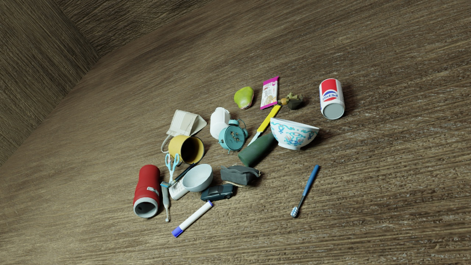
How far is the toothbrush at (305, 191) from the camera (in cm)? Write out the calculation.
Edge pixels: (317, 164), (292, 217)
True size parallel to the image plane ≈ 15.0 cm
Size in the image = √((317 - 292)² + (217 - 164)²) = 59 px
Focal length ≈ 340 px
Depth = focal length · true size / size in the image = 340 · 15.0 / 59 = 86.4 cm
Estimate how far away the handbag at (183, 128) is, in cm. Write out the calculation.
Edge pixels: (160, 150), (204, 120)
True size parallel to the image plane ≈ 22.4 cm
Size in the image = √((204 - 160)² + (150 - 120)²) = 53 px
Depth = focal length · true size / size in the image = 340 · 22.4 / 53 = 143.7 cm
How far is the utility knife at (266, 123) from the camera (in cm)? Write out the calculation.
Edge pixels: (278, 104), (249, 145)
True size parallel to the image plane ≈ 17.4 cm
Size in the image = √((278 - 249)² + (145 - 104)²) = 50 px
Depth = focal length · true size / size in the image = 340 · 17.4 / 50 = 118.3 cm
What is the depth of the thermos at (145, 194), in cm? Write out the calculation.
Edge pixels: (150, 164), (144, 217)
True size parallel to the image plane ≈ 18.7 cm
Size in the image = √((150 - 144)² + (217 - 164)²) = 53 px
Depth = focal length · true size / size in the image = 340 · 18.7 / 53 = 120.0 cm
